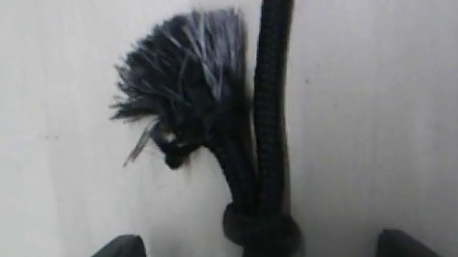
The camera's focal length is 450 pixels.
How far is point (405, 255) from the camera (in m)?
0.099
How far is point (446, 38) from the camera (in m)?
0.112
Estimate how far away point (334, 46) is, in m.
0.118
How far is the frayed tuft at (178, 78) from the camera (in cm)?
12.1
